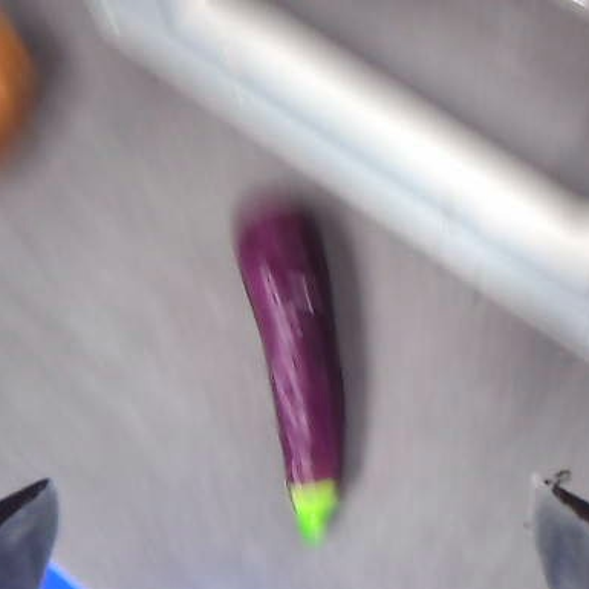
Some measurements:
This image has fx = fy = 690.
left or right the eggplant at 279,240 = Left.
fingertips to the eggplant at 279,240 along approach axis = 22.1 centimetres.
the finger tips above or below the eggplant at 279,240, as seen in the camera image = Below.
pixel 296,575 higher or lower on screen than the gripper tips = Lower.
